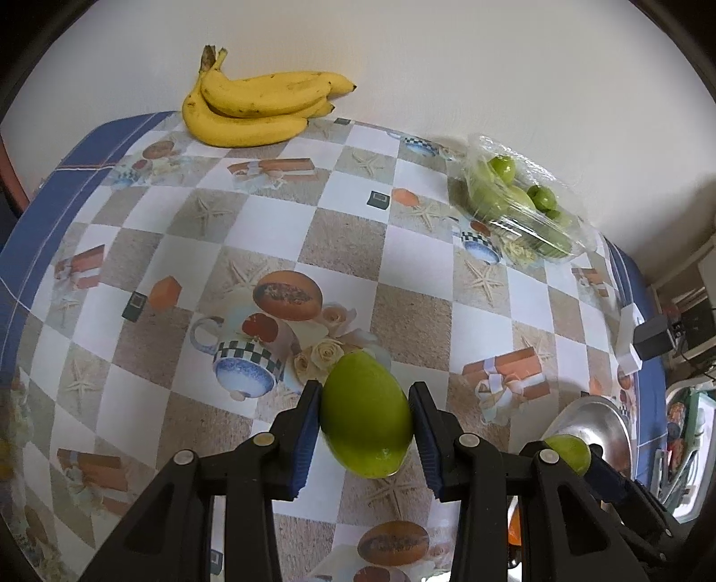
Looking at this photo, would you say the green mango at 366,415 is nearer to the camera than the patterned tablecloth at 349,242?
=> yep
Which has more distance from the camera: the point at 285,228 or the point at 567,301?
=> the point at 567,301
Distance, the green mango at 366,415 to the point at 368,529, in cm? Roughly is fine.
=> 12 centimetres
